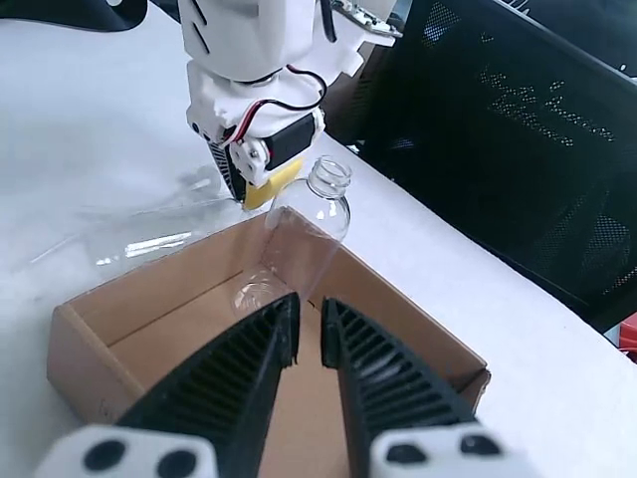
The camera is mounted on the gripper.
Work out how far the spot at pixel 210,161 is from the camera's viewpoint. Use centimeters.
It's about 40.7 cm away.
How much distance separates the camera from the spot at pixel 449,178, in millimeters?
I'd estimate 589 mm.
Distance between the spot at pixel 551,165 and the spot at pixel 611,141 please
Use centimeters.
They're about 6.2 cm apart.
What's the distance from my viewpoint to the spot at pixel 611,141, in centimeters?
47.4 cm.
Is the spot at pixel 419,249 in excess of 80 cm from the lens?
No
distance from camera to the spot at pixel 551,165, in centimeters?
That's 51.7 cm.
